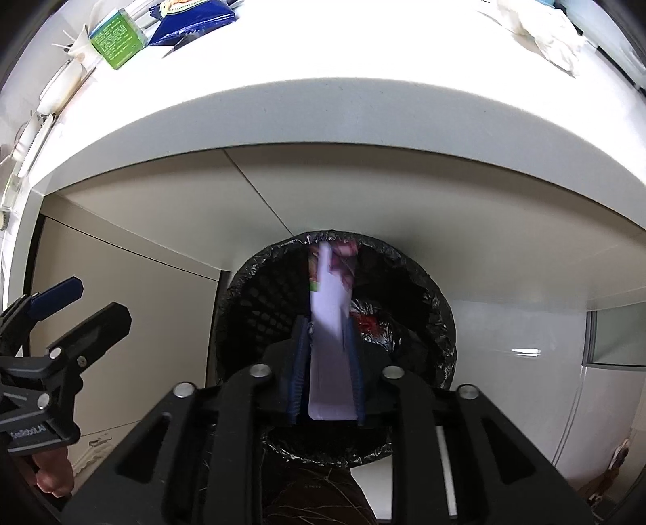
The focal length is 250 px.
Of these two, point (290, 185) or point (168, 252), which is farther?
point (168, 252)

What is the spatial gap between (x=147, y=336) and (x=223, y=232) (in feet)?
1.457

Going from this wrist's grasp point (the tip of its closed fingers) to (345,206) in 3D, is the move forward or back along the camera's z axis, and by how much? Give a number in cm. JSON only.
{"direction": "forward", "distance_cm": 8.5}

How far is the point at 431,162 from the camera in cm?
12.9

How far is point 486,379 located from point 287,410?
3.299 ft

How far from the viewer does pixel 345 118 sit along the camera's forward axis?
8.6 cm

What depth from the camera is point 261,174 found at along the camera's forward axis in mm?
178

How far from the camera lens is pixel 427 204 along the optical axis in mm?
180

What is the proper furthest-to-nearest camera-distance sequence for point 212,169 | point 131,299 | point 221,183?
point 131,299 → point 221,183 → point 212,169

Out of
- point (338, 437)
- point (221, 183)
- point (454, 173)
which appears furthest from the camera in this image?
point (338, 437)

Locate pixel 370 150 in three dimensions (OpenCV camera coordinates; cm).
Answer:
(2.4, -6.5, 13.2)

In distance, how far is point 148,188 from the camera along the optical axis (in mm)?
210

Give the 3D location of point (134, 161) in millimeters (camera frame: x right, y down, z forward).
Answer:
(-136, -71, 123)

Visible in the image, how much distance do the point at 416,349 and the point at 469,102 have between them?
316 mm

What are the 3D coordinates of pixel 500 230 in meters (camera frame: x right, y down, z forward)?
(0.156, -0.030, 0.188)

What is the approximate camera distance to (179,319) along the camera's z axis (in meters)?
0.660

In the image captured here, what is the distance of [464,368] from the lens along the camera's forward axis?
2.516 ft

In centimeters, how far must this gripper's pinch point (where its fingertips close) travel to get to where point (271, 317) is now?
26.8

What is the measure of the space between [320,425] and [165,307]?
0.564 metres

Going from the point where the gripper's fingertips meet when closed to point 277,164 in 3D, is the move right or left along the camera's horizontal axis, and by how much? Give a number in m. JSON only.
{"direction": "left", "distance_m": 0.037}

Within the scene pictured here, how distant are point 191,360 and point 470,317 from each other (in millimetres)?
1007

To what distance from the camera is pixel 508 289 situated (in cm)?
41.0

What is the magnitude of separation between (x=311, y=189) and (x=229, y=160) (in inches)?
2.68

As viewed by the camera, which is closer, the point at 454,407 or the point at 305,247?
the point at 454,407

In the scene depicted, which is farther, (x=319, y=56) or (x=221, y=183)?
(x=221, y=183)

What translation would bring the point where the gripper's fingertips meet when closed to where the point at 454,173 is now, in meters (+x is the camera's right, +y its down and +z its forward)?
(0.076, -0.092, 0.003)

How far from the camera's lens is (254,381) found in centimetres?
7.2
